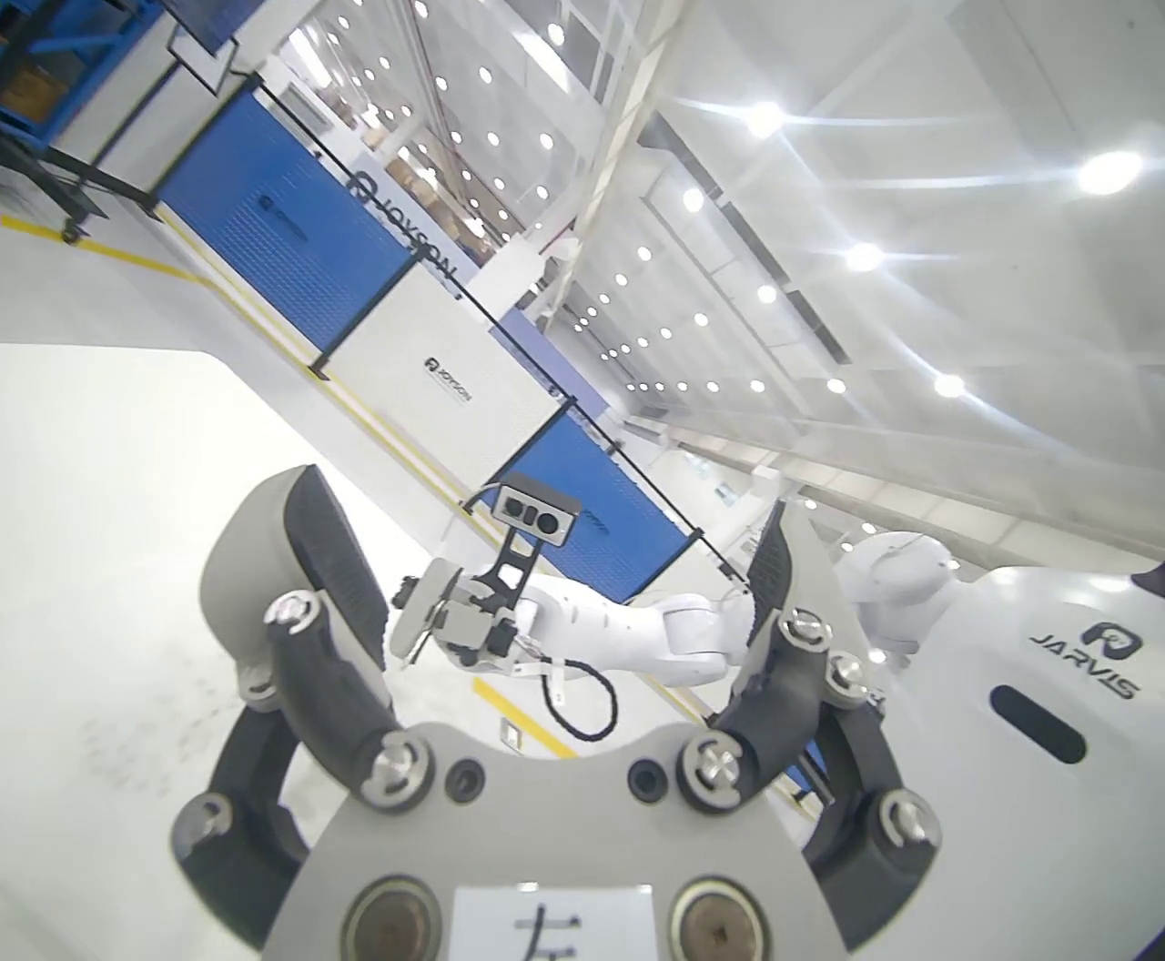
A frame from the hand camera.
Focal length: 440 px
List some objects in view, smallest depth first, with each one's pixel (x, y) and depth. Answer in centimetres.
- blue partition panel: [248, 187]; 263.3 cm
- white partition panel: [436, 374]; 305.7 cm
- blue partition panel: [621, 539]; 339.9 cm

